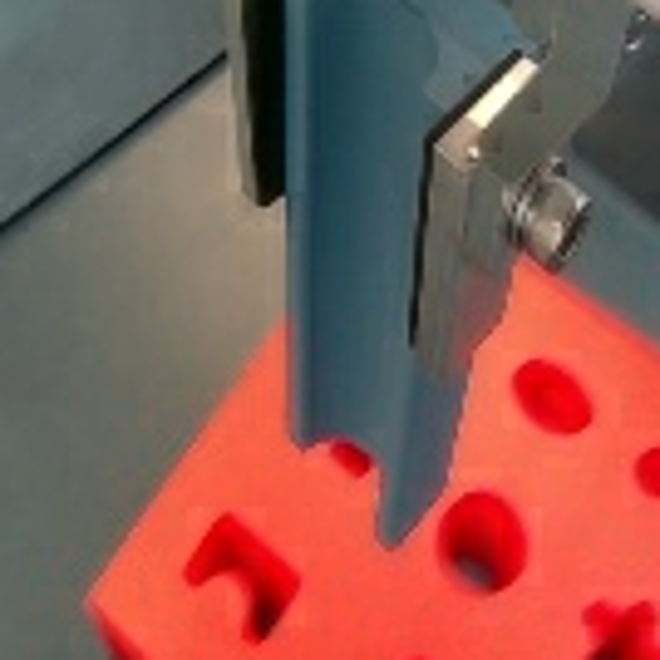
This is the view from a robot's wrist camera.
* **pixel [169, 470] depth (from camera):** 39 centimeters
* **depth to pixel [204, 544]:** 32 centimeters
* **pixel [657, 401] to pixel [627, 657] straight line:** 9 centimeters
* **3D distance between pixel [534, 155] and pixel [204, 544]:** 24 centimeters
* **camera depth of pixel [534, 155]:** 11 centimeters
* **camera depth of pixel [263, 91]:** 15 centimeters
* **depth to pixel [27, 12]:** 46 centimeters
